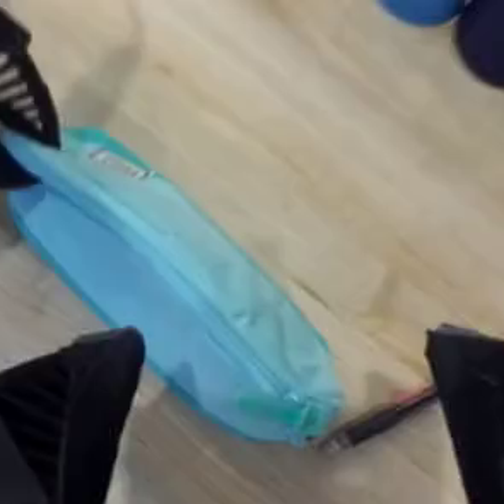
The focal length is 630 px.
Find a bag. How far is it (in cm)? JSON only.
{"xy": [180, 308], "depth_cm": 31.5}
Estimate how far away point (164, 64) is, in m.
0.412
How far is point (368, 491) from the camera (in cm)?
38.2
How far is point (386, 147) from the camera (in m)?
0.422
